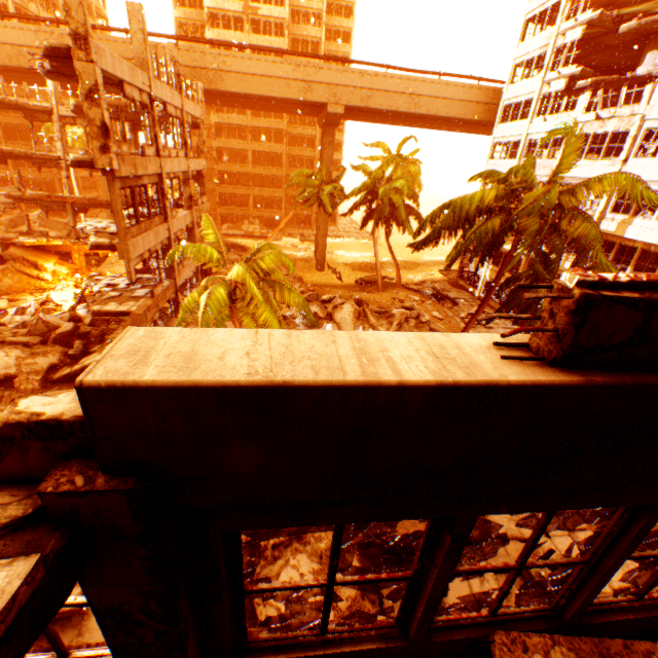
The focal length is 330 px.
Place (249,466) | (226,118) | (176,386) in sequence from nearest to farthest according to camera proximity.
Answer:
(176,386) → (249,466) → (226,118)

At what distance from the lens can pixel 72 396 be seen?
1.44m

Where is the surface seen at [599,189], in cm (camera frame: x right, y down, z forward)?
(930, -478, 1129)

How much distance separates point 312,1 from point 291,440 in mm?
62725

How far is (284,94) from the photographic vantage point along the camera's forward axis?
30766mm

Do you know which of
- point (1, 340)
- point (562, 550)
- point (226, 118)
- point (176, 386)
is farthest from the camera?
point (226, 118)

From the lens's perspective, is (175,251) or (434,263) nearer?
(175,251)

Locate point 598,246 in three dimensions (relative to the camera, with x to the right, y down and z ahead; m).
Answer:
(9.66, -2.96, 11.77)

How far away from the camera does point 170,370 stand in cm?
123

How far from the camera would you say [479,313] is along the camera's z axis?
51.0ft

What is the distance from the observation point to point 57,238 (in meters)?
25.9

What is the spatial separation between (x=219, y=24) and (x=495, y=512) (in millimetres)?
63629

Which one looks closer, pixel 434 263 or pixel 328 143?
pixel 328 143

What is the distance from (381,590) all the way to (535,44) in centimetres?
3785

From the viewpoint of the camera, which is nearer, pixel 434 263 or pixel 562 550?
pixel 562 550

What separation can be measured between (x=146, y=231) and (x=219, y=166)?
39.1 meters

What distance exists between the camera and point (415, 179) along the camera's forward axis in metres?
40.3

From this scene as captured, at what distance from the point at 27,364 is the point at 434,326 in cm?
2305

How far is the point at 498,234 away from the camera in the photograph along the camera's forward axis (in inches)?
476

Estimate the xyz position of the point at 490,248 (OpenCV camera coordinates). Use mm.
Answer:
(6264, -3122, 12727)

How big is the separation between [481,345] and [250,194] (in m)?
54.0

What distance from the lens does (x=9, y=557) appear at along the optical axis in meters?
1.15

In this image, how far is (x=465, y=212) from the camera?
39.8 feet
